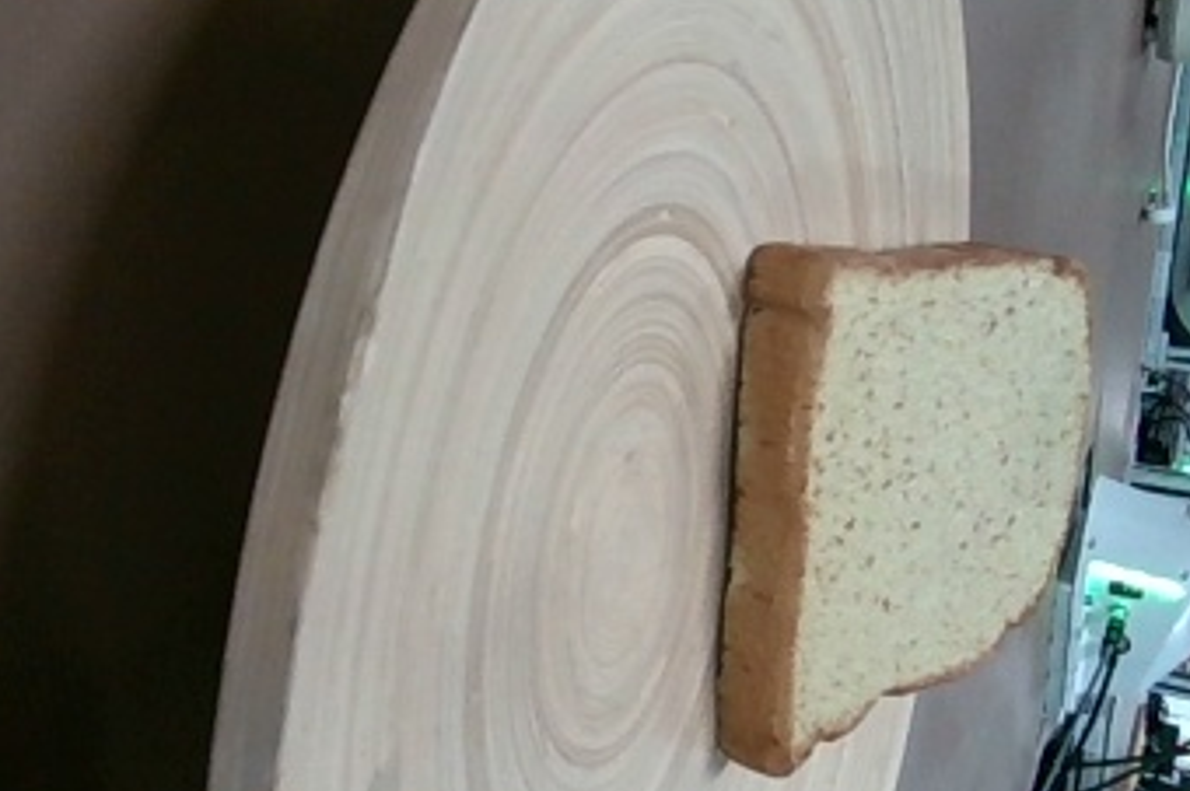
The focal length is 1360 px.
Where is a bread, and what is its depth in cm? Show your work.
Location: (918, 383)
Opposite edges: (894, 692), (924, 249)
Span in the image = √((924 − 894)² + (692 − 249)²) = 444 px
Real span ≈ 10.6 cm
Depth = focal length × real span ÷ span in the image = 1360 × 10.6 ÷ 444 = 32.5 cm
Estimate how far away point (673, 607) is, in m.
0.281
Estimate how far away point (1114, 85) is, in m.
1.025
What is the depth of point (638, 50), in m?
0.209
